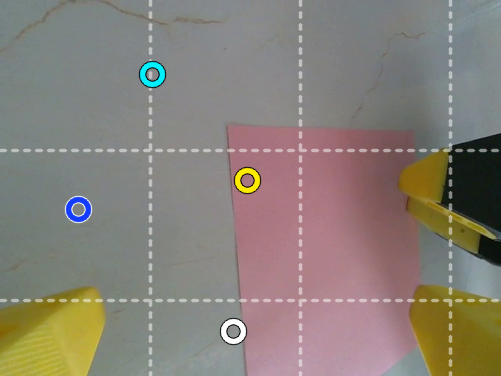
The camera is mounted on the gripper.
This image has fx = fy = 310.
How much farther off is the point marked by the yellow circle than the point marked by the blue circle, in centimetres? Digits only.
4.8

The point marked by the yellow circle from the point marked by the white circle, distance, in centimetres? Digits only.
8.2

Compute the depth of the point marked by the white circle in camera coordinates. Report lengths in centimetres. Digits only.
16.5

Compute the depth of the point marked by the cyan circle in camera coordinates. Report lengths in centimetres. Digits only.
14.0

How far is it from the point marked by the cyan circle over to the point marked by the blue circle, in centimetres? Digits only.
6.7

